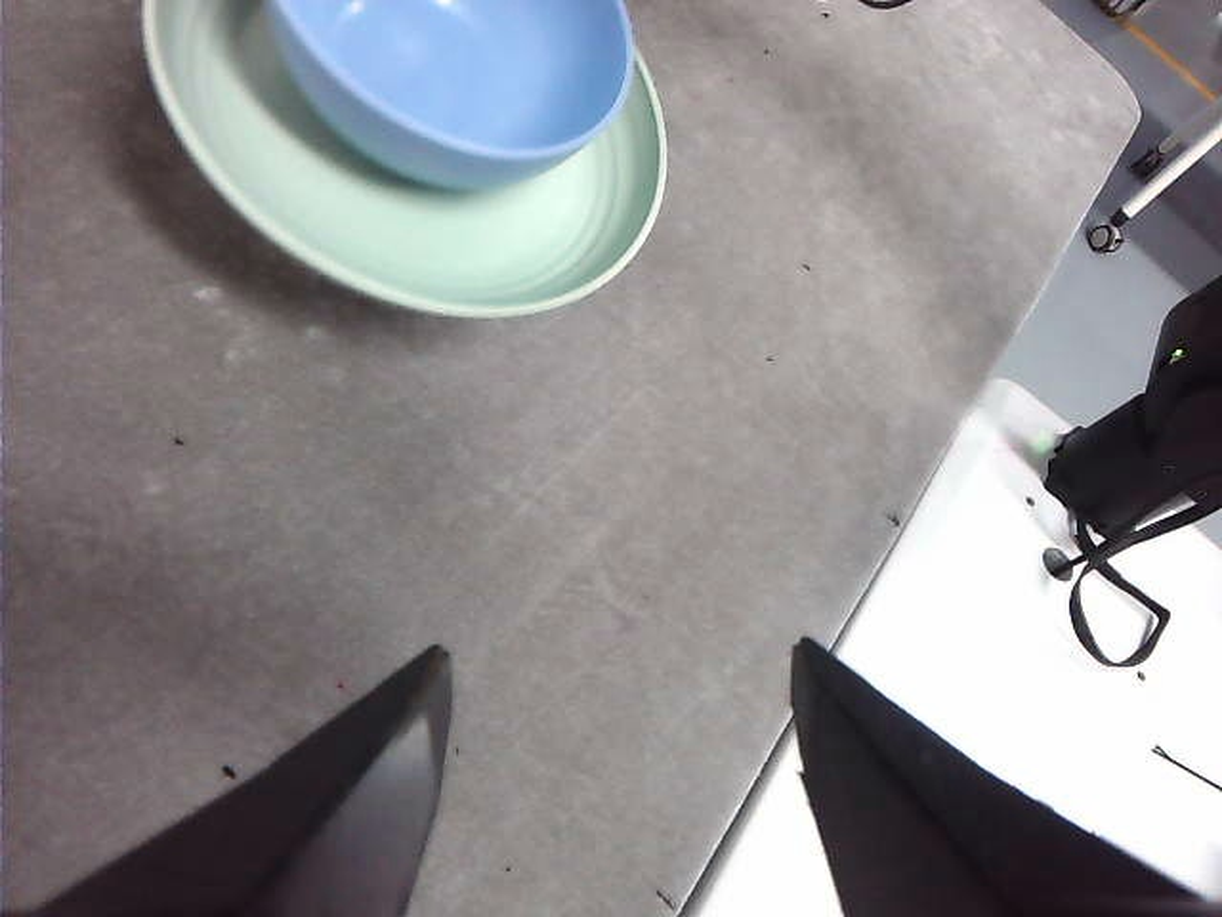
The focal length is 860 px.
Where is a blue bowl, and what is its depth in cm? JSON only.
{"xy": [464, 94], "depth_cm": 40.5}
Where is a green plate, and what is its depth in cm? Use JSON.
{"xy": [531, 247], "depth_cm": 41.0}
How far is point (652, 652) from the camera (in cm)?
36.1
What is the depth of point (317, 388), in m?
0.35
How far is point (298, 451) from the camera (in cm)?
34.0
